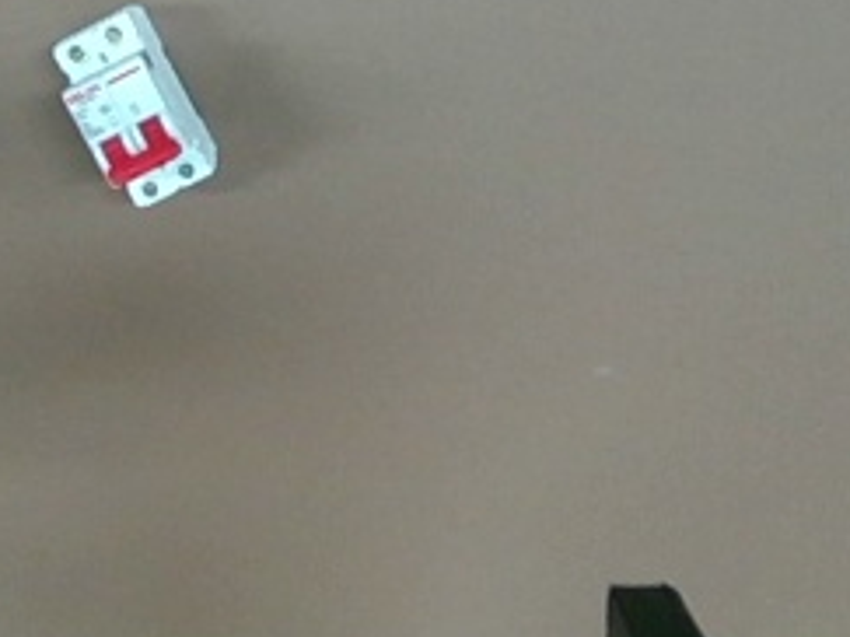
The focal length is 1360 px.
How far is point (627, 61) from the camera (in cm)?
59.5
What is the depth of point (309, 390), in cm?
62.8
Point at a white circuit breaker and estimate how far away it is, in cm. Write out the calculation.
Location: (145, 134)
Opposite edges: (89, 25), (174, 190)
Apparent size = √((174 − 89)² + (190 − 25)²) = 186 px
Actual size ≈ 7.6 cm
Distance = focal length × actual size ÷ apparent size = 1360 × 7.6 ÷ 186 = 55.6 cm
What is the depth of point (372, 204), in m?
0.61
